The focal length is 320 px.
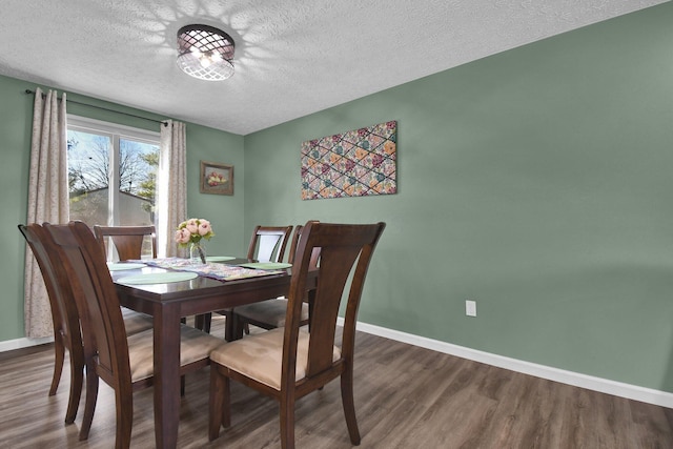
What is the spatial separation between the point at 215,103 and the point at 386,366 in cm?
301

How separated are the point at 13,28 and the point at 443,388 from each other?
11.9 feet

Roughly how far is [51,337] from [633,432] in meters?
4.21

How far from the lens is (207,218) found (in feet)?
13.3

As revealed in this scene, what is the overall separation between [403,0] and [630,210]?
1844mm

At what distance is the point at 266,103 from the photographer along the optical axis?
3.34 m

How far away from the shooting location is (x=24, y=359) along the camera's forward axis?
96.1 inches

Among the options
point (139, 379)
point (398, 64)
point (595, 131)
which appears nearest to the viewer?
point (139, 379)

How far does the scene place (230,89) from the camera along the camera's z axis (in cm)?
300

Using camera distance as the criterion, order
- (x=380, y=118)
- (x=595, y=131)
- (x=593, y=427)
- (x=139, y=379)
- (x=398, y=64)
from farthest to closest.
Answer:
1. (x=380, y=118)
2. (x=398, y=64)
3. (x=595, y=131)
4. (x=593, y=427)
5. (x=139, y=379)

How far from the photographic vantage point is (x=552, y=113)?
7.04 feet

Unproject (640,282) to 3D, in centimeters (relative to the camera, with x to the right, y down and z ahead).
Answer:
(180, 34, 186)

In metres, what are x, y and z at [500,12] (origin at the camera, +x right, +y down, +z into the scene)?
(1.00, -1.30, 1.93)

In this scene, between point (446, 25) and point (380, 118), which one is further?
point (380, 118)

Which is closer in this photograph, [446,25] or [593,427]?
[593,427]

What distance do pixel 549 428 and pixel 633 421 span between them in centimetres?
48

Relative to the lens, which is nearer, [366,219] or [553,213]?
[553,213]

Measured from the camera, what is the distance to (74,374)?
156 centimetres

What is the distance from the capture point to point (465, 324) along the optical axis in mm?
2490

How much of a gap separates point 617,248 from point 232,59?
114 inches

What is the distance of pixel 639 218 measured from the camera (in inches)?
73.7

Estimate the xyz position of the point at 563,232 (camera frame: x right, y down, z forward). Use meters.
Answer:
(1.51, 0.06, 2.10)

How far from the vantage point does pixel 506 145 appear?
2.33 m
